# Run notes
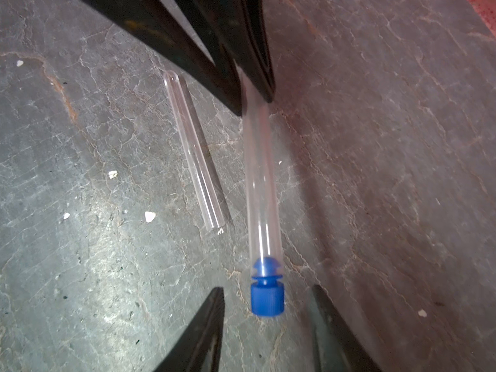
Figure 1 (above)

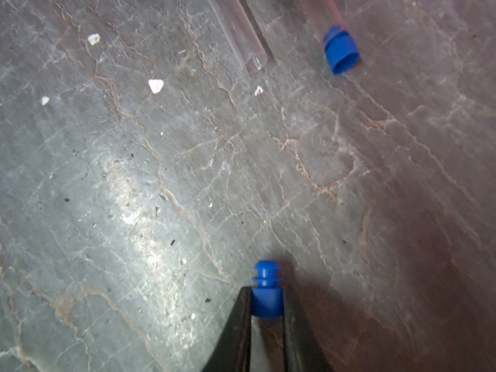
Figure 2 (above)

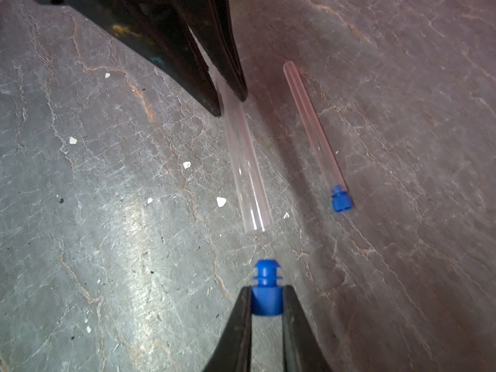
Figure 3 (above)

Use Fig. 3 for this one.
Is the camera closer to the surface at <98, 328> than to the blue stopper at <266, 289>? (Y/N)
N
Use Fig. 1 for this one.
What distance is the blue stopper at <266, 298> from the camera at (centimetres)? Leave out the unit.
8.9
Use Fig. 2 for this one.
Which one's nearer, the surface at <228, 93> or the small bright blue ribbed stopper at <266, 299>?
small bright blue ribbed stopper at <266, 299>
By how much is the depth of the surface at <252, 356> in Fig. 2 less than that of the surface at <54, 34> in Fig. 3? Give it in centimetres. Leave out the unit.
16.7
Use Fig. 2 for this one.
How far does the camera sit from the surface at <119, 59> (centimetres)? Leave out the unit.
12.9
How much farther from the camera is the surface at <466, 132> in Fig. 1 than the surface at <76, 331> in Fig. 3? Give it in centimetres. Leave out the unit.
5.0
